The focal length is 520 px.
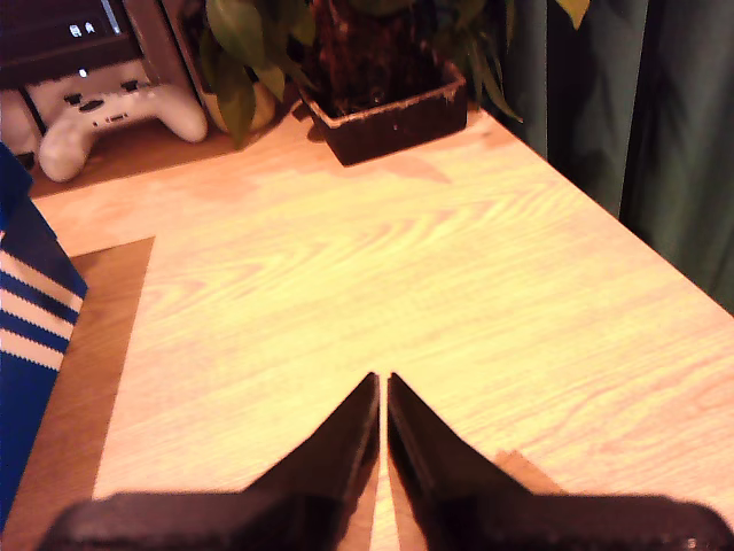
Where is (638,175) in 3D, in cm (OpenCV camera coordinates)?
(36.4, -13.9, 72.4)

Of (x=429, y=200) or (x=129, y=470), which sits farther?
(x=429, y=200)

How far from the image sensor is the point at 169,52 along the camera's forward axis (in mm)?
530

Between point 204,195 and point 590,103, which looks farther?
point 590,103

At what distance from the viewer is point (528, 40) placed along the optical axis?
52.8 centimetres

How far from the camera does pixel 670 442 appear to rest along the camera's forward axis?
8.78 inches

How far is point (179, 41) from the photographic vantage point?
51.4cm

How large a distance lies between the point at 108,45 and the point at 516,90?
395 mm

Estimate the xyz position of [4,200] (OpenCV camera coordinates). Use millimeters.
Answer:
(-207, -42, 293)

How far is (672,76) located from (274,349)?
0.578 metres

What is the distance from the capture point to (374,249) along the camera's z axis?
35.4 centimetres

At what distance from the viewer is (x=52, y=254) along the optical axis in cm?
33.8

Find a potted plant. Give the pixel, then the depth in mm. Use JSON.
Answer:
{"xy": [377, 82], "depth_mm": 486}

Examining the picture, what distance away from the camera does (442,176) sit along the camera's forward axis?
0.409 metres

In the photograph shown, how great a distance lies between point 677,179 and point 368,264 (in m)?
0.532

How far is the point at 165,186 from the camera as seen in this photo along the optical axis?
0.469 metres

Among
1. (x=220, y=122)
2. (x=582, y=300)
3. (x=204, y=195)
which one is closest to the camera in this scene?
(x=582, y=300)

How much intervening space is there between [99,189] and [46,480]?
0.306m
